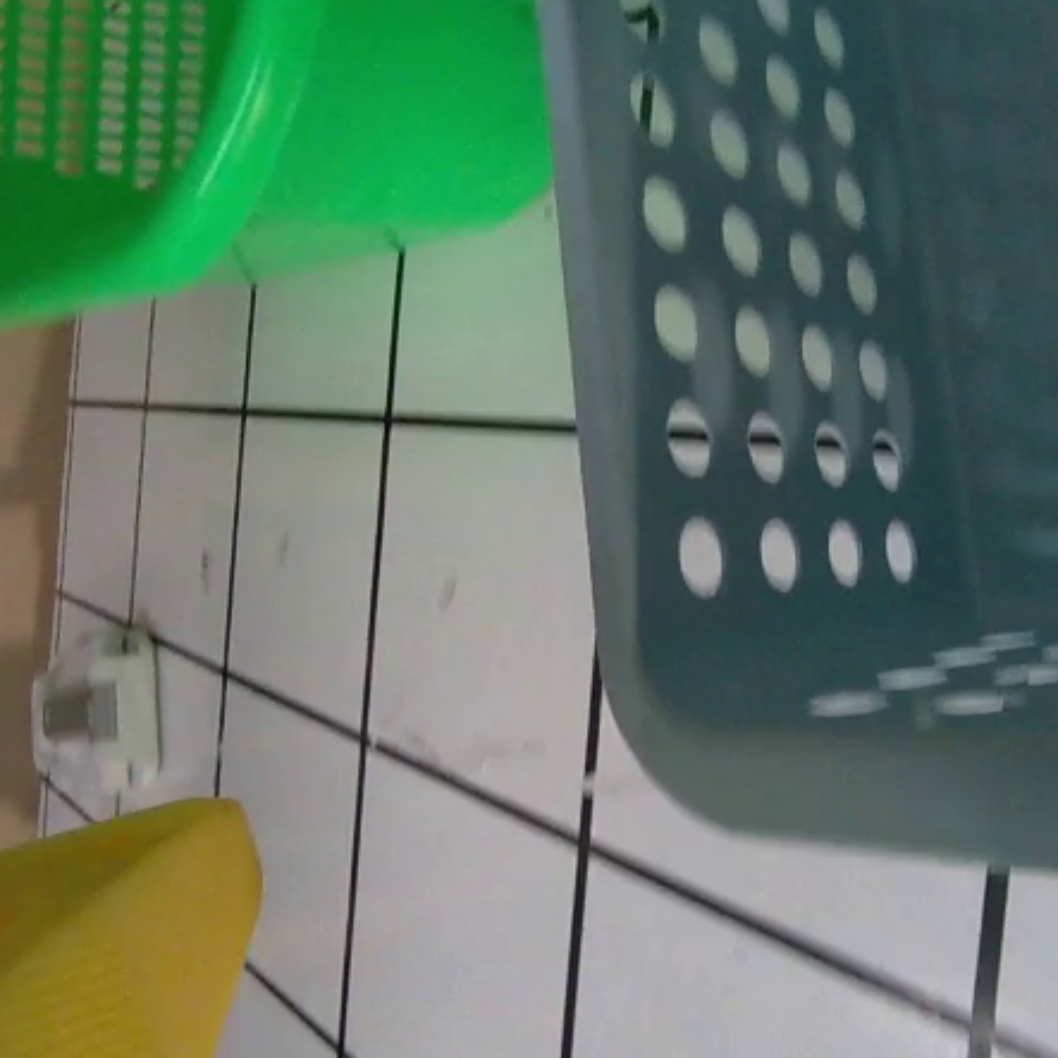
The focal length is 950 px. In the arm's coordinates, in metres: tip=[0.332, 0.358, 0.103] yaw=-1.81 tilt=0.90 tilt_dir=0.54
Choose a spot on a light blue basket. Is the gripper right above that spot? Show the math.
Light blue basket: at (997, 240)
Spot straight below the gripper: (733, 829)
Error right in the picture ~ 0.001 m
Error up in the picture ~ 0.087 m
Picture right, in the arm's axes = (cos(yaw), sin(yaw)) = (cos(-1.81), sin(-1.81)) = (-0.237, -0.972)
Picture up, in the arm's axes = (-sin(yaw), cos(yaw)) = (0.972, -0.237)
Move = error right * picture right + error up * picture up = 0.001 * (-0.237, -0.972) + 0.087 * (0.972, -0.237) = (0.084, -0.022) m
New position = tip + move = (0.332, 0.358) + (0.084, -0.022) = (0.416, 0.336) m
Distance to move = sqrt(0.084**2 + (-0.022)**2) = 0.087 m
Lined up (within 0.02 m)? 0.087 >= 0.02, so no
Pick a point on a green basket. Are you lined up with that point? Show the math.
Green basket: at (158, 96)
Spot straight below the gripper: (733, 829)
Error right in the picture ~ -0.289 m
Error up in the picture ~ 0.216 m
Picture right, in the arm's axes = (cos(yaw), sin(yaw)) = (cos(-1.81), sin(-1.81)) = (-0.237, -0.972)
Picture up, in the arm's axes = (-sin(yaw), cos(yaw)) = (0.972, -0.237)
Move = error right * picture right + error up * picture up = -0.289 * (-0.237, -0.972) + 0.216 * (0.972, -0.237) = (0.278, 0.230) m
New position = tip + move = (0.332, 0.358) + (0.278, 0.230) = (0.610, 0.588) m
Distance to move = sqrt(0.278**2 + 0.230**2) = 0.361 m
Lined up (within 0.02 m)? 0.361 >= 0.02, so no
